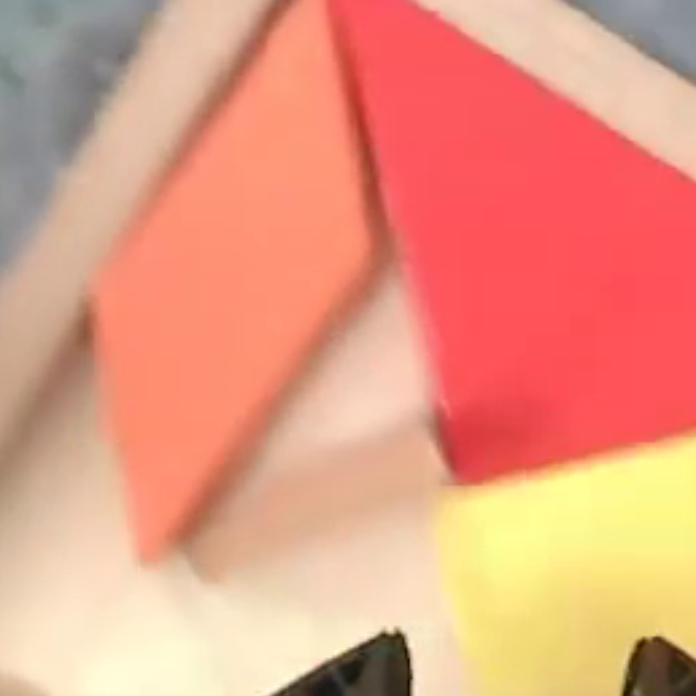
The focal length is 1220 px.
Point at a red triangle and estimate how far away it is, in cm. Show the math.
Position in the image: (611, 308)
Edge pixels: (450, 463), (647, 153)
Apparent size = √((647 − 450)² + (463 − 153)²) = 367 px
Real size ≈ 4.7 cm
Depth = focal length × real size / apparent size = 1220 × 4.7 / 367 = 15.6 cm
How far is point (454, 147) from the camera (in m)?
0.15
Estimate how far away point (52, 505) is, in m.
0.16
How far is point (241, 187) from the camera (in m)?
0.15
